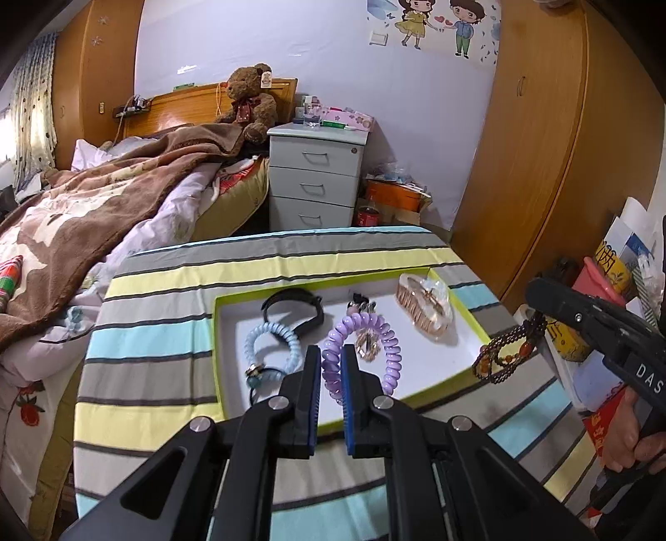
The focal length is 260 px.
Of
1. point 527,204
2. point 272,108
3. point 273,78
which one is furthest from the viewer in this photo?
point 273,78

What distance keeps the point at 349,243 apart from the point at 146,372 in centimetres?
34.6

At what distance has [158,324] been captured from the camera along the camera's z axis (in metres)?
0.249

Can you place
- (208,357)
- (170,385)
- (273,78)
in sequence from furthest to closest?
(273,78)
(208,357)
(170,385)

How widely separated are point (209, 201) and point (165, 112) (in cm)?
126.3

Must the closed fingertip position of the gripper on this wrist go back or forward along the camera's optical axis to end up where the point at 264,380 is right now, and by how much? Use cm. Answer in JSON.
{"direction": "forward", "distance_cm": 9.1}

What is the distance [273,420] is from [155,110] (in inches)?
82.86

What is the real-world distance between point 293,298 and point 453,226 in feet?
4.865

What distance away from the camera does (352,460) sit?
17.7 cm

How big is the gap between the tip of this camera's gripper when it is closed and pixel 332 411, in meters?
0.109

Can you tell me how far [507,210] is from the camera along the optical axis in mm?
790

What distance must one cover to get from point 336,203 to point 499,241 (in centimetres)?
70.6

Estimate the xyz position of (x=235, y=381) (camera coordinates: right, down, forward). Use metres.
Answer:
(-0.087, 0.088, 0.216)

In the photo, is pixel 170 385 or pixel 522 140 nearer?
pixel 170 385

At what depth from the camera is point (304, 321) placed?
282 millimetres

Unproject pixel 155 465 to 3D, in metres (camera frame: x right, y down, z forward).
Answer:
(-0.047, 0.048, 0.044)

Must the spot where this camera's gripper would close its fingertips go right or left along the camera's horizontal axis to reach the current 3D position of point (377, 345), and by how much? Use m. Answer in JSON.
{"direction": "right", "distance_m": 0.052}

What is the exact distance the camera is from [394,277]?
0.323 m

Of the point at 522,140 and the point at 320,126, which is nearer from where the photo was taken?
the point at 522,140

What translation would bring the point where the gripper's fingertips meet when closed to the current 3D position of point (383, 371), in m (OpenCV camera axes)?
(0.054, 0.050, 0.114)

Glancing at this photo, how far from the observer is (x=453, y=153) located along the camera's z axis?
120.0 cm

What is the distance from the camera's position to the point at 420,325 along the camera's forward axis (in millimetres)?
280

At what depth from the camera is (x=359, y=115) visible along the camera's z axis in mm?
1057

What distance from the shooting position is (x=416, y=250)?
429 millimetres

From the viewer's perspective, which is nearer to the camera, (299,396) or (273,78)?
(299,396)

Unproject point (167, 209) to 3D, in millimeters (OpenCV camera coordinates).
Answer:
(-417, -199, 546)

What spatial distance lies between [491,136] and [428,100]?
400mm
